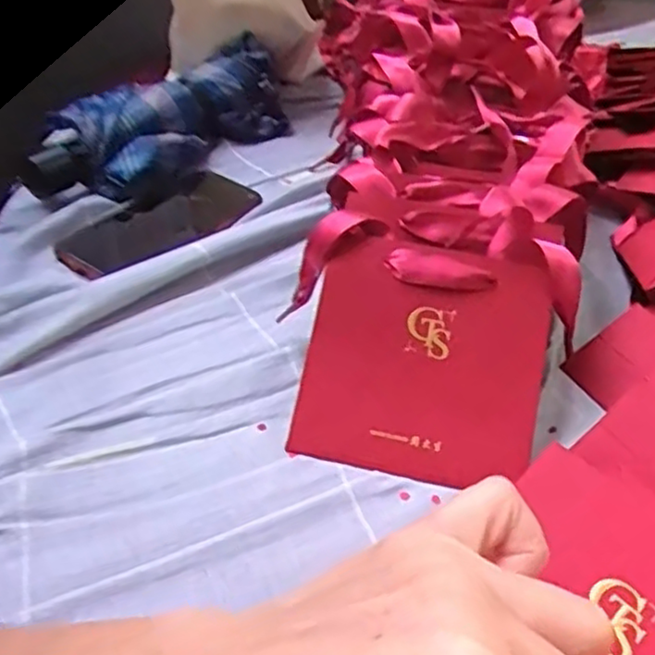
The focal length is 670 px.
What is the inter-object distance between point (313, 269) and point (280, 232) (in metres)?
0.13

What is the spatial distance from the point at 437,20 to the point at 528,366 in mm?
262

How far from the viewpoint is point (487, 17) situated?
545mm

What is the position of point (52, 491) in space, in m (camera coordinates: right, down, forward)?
(-0.148, 0.088, 0.362)

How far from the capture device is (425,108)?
1.554 ft

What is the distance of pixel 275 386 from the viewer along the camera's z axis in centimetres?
43.3

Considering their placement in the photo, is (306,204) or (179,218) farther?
(179,218)

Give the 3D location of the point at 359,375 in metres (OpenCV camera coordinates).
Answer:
(0.019, 0.029, 0.404)

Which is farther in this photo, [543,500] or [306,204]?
[306,204]

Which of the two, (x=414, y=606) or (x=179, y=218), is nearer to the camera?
(x=414, y=606)

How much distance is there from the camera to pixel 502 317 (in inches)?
15.95

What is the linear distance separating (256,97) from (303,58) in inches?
3.58

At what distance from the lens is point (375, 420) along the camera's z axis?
397 millimetres

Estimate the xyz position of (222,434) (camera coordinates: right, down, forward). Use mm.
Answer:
(-63, 64, 404)

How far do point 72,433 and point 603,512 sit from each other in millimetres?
290

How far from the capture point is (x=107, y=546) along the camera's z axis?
1.142 feet

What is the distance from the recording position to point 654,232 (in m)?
0.55

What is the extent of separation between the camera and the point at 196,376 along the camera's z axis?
0.43 m

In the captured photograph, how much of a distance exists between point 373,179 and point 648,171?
0.31 meters

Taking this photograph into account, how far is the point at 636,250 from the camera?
539 millimetres

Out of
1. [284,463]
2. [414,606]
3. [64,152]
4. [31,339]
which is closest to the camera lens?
[414,606]

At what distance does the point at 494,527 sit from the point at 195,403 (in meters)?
0.26

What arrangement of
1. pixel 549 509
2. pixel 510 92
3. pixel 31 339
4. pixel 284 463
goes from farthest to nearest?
1. pixel 510 92
2. pixel 31 339
3. pixel 284 463
4. pixel 549 509
